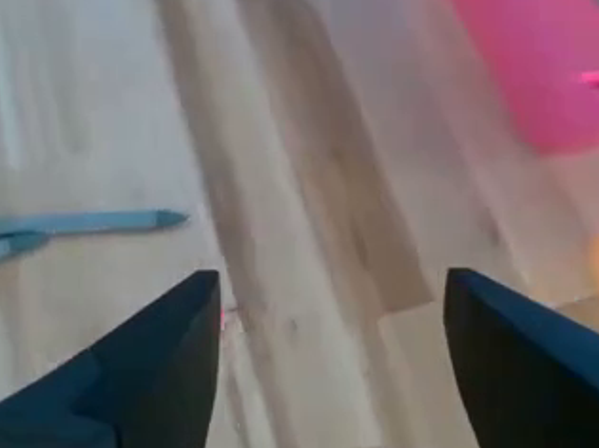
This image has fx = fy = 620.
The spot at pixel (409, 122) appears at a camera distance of 0.32 meters.
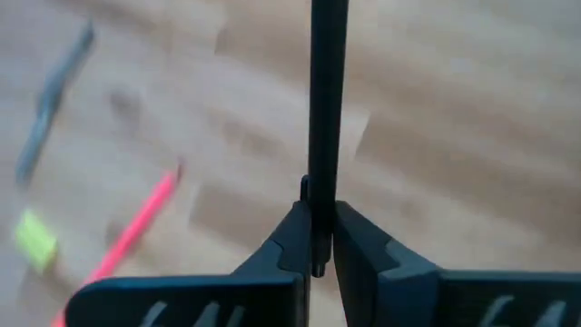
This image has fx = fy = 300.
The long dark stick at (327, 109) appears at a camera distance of 0.09 meters.
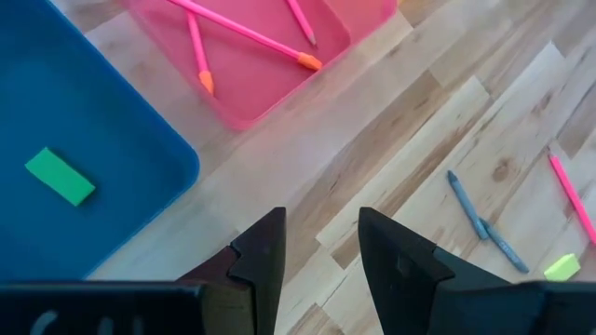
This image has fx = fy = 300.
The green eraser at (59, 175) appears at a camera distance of 0.23 meters.
